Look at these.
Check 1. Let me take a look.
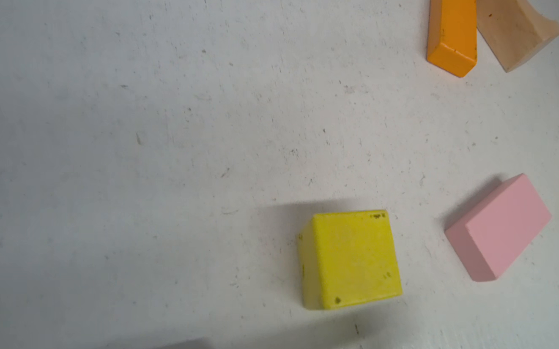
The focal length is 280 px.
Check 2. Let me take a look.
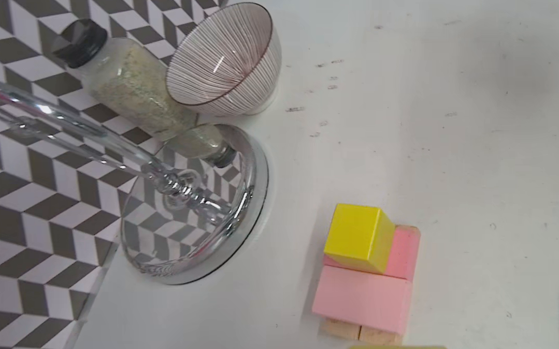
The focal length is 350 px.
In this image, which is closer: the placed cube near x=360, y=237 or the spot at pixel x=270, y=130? placed cube near x=360, y=237
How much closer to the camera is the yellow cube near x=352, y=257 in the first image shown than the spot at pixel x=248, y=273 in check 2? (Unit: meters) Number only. 0.213
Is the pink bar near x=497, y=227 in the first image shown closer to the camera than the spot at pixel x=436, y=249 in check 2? yes
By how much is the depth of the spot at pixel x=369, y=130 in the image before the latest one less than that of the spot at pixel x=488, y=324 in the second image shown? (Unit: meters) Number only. 0.039
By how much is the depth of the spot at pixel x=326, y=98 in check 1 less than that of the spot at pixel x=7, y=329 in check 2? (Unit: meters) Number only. 0.234
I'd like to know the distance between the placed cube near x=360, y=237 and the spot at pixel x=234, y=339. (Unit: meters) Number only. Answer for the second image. 0.147
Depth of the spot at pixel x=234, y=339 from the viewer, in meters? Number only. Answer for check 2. 0.285
